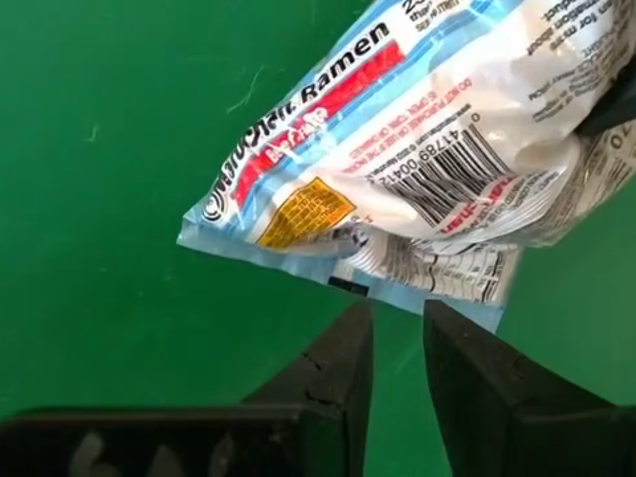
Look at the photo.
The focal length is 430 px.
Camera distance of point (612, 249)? 0.182 meters
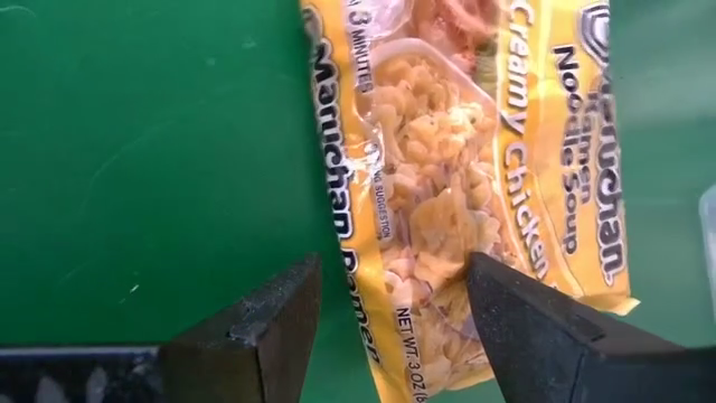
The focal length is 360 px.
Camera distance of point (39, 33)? 0.074 meters
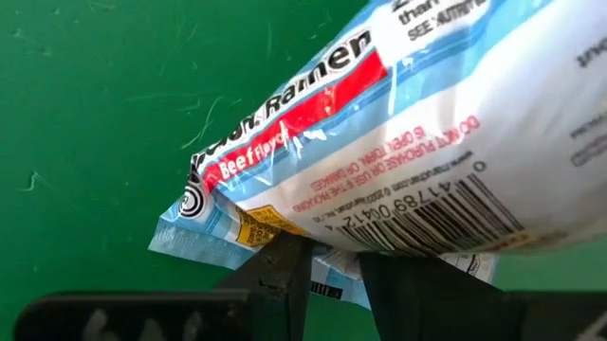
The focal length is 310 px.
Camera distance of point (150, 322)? 0.036 meters
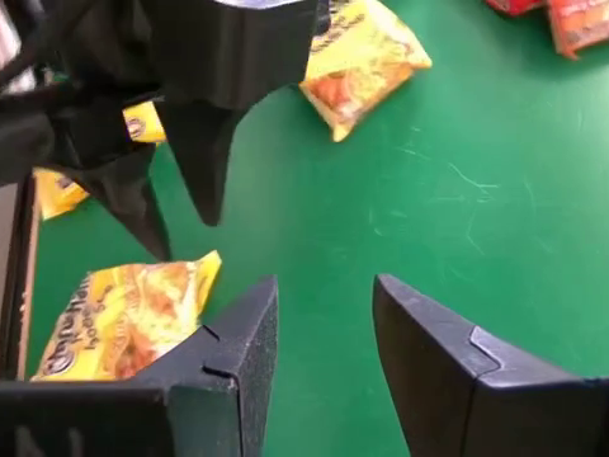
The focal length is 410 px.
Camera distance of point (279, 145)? 0.415 meters
